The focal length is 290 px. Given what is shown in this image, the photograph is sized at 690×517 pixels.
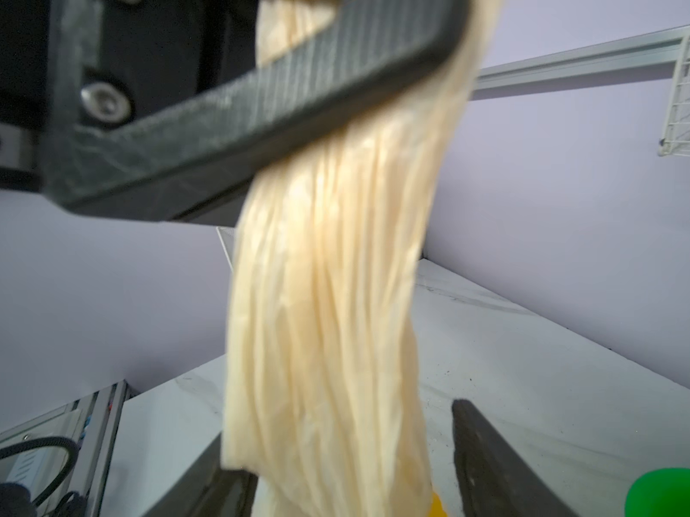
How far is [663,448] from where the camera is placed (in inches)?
12.77

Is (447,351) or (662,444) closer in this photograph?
(662,444)

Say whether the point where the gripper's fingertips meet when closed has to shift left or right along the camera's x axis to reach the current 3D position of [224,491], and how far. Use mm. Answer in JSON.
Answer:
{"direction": "left", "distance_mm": 31}

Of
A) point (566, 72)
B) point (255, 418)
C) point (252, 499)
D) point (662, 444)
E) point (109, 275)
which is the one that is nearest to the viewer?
point (255, 418)

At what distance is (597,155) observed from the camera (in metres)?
0.398

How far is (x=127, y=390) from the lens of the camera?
1.890 feet

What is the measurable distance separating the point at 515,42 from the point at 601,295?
0.397 metres

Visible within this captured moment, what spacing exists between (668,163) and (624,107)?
0.083m

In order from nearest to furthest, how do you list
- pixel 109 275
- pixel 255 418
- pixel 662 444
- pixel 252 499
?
pixel 255 418 < pixel 252 499 < pixel 662 444 < pixel 109 275

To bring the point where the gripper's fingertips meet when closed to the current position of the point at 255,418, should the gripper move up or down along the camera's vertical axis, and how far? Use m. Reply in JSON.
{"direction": "up", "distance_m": 0.017}

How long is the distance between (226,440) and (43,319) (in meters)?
0.636

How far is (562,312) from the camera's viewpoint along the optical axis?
0.513 meters

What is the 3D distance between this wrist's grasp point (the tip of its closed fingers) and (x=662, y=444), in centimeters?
45.5

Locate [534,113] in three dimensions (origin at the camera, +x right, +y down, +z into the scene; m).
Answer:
(0.305, -0.219, 0.451)

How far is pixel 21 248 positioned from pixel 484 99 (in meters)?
0.789

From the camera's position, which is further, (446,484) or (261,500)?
(446,484)

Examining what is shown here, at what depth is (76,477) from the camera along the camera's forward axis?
1.388 feet

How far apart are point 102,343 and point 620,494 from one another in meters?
0.767

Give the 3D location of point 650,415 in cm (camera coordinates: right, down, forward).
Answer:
(38.2, 18.3, 35.5)

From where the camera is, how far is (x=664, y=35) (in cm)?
28.8

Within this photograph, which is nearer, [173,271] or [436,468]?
[436,468]

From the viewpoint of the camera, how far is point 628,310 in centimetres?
42.2

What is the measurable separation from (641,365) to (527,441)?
0.221 m

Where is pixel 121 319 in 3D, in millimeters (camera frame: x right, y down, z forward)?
(-405, 103, 541)

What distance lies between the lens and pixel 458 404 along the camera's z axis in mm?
90

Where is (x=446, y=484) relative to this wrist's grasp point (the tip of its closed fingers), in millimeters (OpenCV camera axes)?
(114, 193, 239)

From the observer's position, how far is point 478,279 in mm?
667
